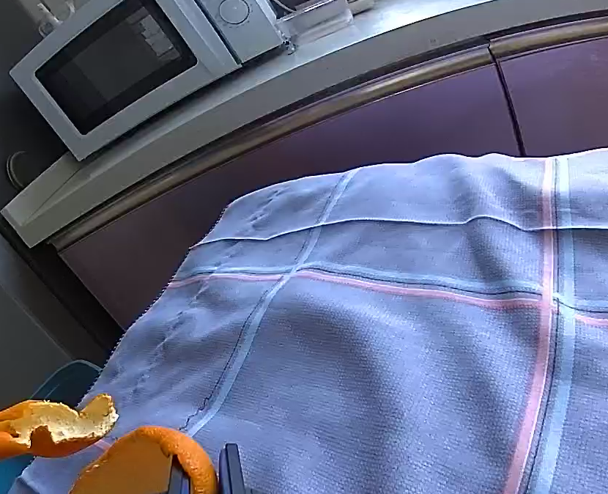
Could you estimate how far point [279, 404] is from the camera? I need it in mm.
216
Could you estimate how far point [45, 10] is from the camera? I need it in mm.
772
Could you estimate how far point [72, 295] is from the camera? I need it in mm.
719
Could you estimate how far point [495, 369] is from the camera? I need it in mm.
179
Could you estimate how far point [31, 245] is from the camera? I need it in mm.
651
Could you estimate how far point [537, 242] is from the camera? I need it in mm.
229
